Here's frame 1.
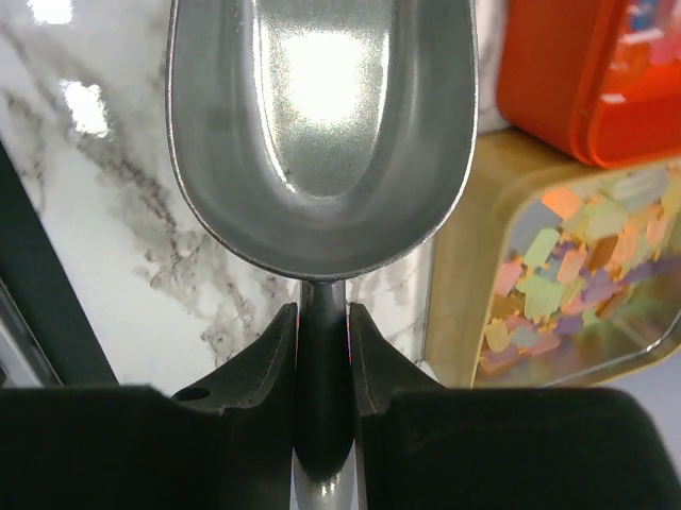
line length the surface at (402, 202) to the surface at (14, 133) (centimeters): 14
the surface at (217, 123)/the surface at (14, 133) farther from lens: surface at (14, 133)
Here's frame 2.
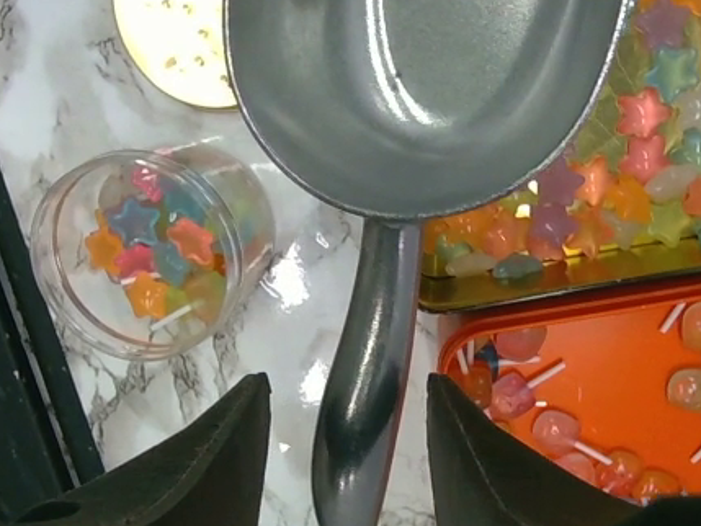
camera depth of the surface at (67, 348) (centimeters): 33
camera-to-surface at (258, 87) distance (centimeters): 14
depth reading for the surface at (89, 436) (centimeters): 35
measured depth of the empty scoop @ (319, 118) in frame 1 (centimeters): 13
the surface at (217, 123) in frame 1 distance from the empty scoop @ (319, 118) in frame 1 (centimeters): 3
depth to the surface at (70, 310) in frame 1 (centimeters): 20
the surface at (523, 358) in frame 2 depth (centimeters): 30
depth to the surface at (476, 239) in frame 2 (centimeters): 27
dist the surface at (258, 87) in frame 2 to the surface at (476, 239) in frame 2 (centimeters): 15
